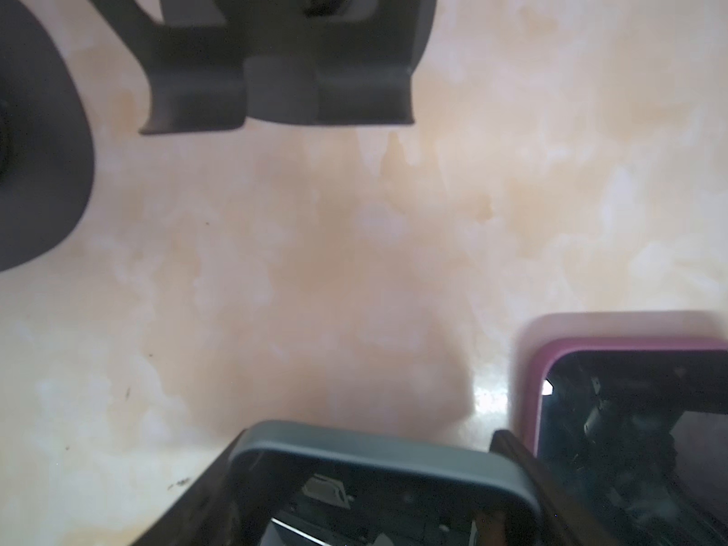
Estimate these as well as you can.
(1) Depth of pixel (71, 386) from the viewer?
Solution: I'd estimate 11.1 centimeters.
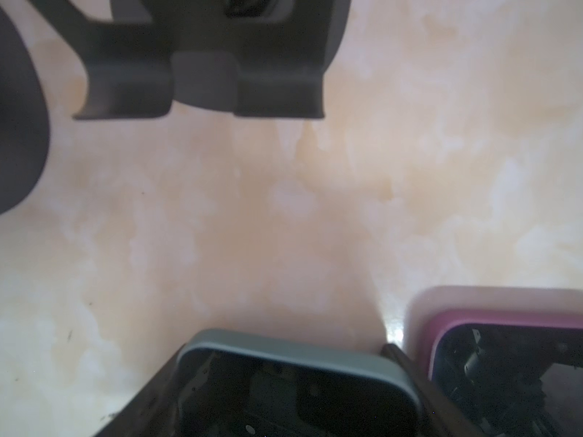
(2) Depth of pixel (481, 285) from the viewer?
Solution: I'd estimate 9.4 centimeters.
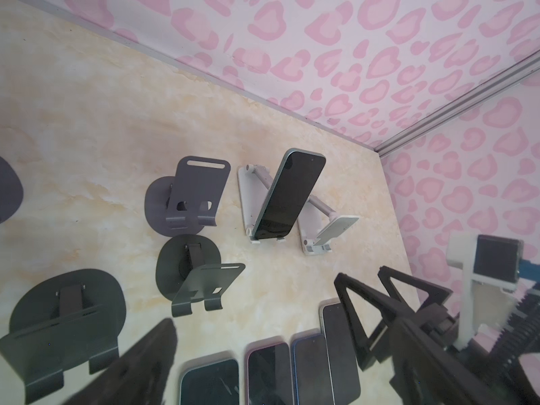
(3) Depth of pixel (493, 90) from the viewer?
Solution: I'd estimate 52.8 centimeters.
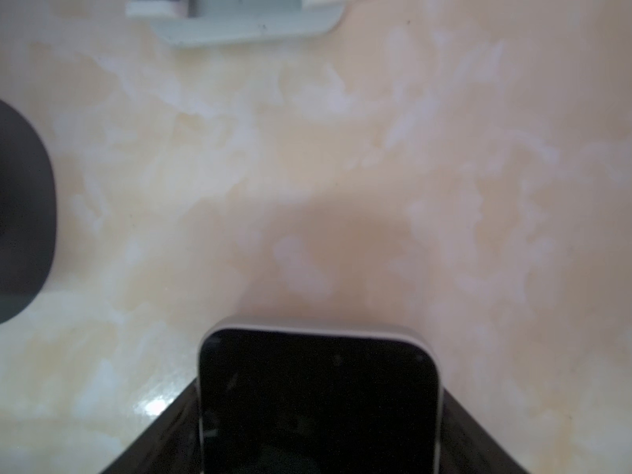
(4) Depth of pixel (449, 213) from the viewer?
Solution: I'd estimate 9.2 centimeters.
